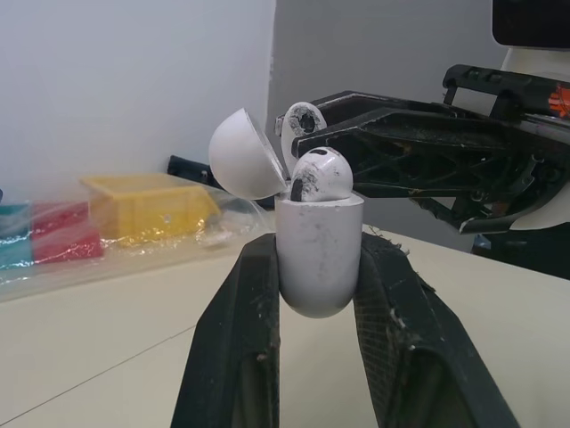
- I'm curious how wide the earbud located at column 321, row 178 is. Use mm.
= 14
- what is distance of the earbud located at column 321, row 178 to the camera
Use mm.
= 77
